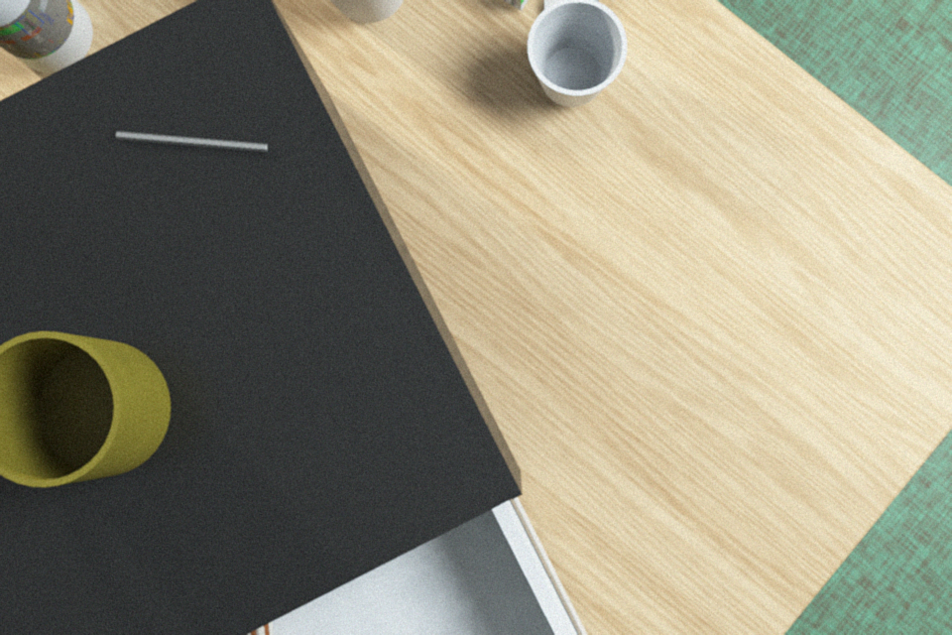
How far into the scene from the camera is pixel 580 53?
0.937m

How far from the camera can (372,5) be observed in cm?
88.6

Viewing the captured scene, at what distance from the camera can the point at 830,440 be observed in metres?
0.916

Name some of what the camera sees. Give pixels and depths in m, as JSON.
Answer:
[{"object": "cup", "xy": [576, 50], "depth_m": 0.937}]

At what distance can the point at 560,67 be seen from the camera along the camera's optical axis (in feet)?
3.072

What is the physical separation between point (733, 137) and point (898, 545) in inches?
31.48

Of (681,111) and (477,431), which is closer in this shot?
(477,431)

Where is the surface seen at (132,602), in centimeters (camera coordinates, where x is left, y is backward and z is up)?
(17.9, -67.1, -14.8)

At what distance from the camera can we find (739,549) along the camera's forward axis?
0.913m

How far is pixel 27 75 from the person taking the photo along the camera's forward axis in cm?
95.2

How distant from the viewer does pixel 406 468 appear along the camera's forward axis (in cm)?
67.2

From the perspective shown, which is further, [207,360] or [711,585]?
[711,585]

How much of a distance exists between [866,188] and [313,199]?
1.448 feet

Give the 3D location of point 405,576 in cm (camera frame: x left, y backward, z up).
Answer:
(4.1, -74.7, -15.0)

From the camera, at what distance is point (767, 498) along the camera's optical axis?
0.915 meters

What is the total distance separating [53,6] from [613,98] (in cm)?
39.5

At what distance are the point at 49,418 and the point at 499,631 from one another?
0.278 meters
